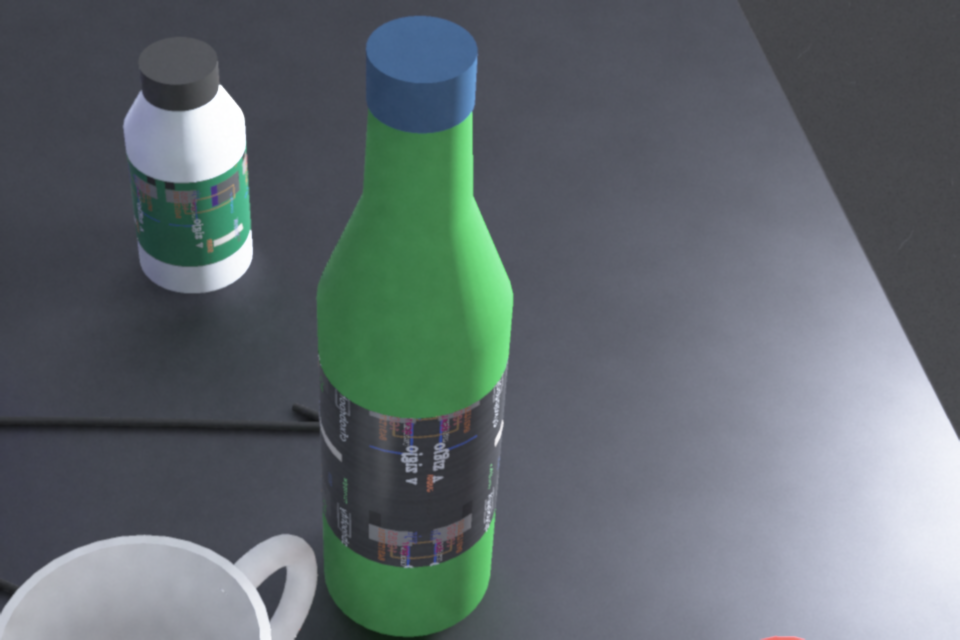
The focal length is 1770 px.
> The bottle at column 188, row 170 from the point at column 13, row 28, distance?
21.9 centimeters.
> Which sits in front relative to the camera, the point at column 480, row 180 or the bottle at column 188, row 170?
The bottle at column 188, row 170.
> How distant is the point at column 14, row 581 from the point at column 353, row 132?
27.8 centimeters.
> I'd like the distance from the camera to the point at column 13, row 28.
85.5 centimeters.
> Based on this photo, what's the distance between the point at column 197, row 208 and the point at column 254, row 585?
20.4 centimeters.
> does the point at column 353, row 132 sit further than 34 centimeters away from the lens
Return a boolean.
True
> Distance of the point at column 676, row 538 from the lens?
65.5 centimeters.
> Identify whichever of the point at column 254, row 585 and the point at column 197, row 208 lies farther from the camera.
The point at column 197, row 208.
